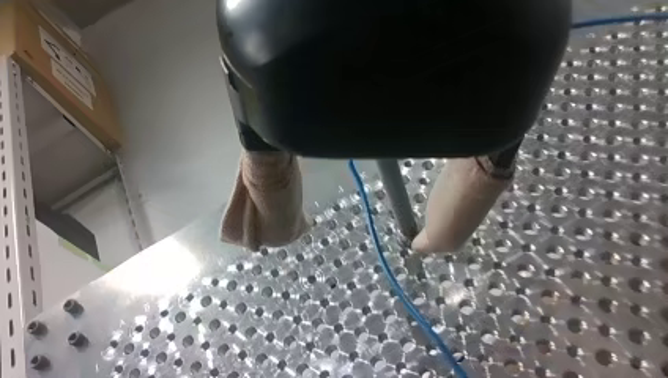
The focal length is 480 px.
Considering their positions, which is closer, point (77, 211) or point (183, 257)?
point (183, 257)

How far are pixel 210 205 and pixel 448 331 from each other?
115.2 centimetres

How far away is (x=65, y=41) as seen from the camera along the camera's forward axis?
5.282ft

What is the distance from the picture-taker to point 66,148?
4.650ft

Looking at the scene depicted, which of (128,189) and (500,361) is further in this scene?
(128,189)

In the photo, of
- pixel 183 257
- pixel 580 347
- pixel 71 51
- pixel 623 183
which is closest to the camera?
pixel 580 347

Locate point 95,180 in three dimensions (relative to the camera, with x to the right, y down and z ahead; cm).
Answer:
(-77.1, -7.4, 151.8)

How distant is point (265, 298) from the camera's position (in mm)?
316

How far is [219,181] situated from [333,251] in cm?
111.4

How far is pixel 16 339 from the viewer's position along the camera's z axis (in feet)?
2.118

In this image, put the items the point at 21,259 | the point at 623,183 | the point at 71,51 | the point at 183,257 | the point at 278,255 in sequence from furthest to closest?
1. the point at 71,51
2. the point at 21,259
3. the point at 183,257
4. the point at 278,255
5. the point at 623,183

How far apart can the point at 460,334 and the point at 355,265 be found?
0.080 meters

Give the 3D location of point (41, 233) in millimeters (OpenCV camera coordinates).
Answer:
(-549, 55, 885)

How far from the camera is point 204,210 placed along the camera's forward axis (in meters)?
1.337

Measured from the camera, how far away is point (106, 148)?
149.2 cm

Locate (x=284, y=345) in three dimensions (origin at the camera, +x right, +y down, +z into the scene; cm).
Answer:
(-3.4, 8.7, 29.4)

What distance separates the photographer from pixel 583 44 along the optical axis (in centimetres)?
35.7

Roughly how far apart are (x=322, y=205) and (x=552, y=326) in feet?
0.548

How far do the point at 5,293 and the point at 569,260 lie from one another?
75.6 centimetres

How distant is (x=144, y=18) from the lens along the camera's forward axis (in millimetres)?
2048

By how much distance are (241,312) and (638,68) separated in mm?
317

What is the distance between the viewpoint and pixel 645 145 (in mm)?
298

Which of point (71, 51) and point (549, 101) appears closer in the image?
point (549, 101)
